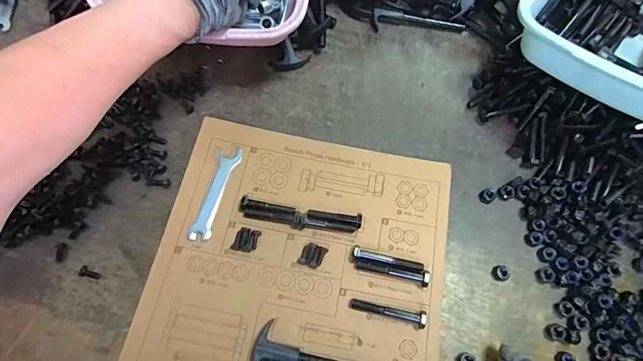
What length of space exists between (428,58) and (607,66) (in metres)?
0.21

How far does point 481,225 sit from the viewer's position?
1.432 feet

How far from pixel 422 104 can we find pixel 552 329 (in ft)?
0.96

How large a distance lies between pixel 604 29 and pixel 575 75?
0.11 meters

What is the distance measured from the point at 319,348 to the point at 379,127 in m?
0.27

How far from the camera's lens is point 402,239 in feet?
1.38

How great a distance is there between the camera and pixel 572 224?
1.378 feet

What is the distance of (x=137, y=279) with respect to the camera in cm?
39.4

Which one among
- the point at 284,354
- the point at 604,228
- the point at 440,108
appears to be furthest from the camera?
the point at 440,108

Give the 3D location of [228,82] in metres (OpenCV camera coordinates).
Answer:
(-0.121, -0.127, 0.491)

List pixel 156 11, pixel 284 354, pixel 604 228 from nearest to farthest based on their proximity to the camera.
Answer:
pixel 156 11 → pixel 284 354 → pixel 604 228

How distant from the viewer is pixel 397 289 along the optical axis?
397 millimetres

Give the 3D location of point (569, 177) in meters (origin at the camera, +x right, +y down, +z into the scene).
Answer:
(0.289, -0.004, 0.443)

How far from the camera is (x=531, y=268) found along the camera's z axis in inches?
16.45

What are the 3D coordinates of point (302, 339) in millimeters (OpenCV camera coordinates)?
(-18, 159, 378)

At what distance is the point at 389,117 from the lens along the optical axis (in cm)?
48.4

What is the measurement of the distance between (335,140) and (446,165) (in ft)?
0.45

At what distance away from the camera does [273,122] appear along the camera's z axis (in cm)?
46.9

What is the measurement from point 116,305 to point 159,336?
0.06 m

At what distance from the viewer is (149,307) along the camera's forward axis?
14.66 inches

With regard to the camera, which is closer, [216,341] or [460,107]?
[216,341]

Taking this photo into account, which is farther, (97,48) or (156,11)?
(156,11)

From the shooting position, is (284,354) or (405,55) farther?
(405,55)
